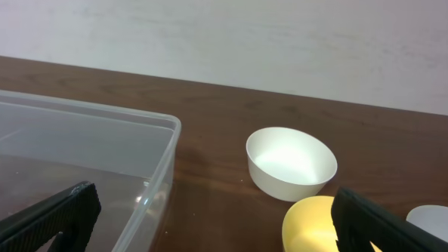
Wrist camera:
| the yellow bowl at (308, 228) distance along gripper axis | 12.4 cm |
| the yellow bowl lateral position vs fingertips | right 10.8 cm |
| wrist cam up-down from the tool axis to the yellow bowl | down 15.8 cm |
